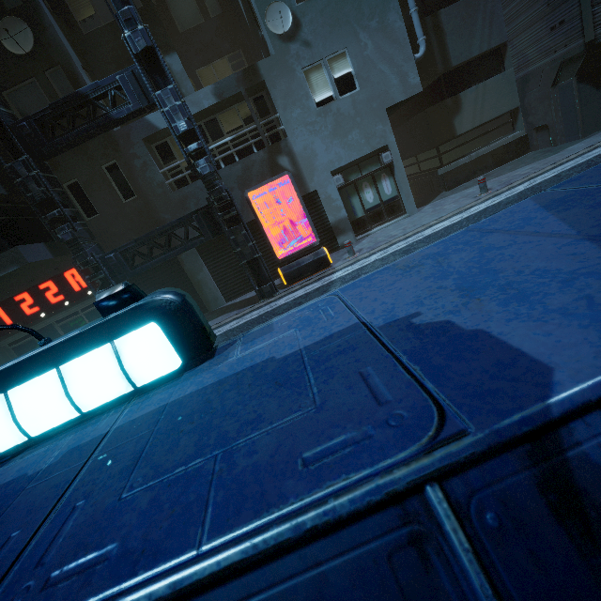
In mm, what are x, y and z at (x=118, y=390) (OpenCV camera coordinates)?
(-883, 436, 1460)

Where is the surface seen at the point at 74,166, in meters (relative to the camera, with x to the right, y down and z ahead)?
(-7.73, -4.58, 10.29)

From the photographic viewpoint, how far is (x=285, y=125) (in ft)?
35.1

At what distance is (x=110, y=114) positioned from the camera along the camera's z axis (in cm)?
839

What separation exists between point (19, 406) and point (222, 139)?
12130 mm

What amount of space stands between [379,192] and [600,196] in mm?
11621

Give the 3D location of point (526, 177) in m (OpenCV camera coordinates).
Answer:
(7.46, -4.05, 9.92)

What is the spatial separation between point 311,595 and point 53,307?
539 inches

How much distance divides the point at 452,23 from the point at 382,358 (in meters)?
16.5

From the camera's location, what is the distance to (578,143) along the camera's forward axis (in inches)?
433

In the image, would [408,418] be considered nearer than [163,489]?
Yes

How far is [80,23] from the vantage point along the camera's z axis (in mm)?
10516

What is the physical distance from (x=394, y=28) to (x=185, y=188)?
29.8 ft

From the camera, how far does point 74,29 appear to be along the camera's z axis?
10469mm

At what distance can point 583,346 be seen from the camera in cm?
65

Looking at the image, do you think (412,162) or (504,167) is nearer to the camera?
(504,167)

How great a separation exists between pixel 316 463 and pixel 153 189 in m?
12.2

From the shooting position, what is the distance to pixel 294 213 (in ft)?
38.3

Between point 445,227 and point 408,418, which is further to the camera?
point 445,227

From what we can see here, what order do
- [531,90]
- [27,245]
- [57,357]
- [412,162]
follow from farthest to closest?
[412,162], [531,90], [27,245], [57,357]

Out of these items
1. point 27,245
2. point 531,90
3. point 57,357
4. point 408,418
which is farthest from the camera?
point 531,90

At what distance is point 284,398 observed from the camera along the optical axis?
3.15ft

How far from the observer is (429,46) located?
1190 cm
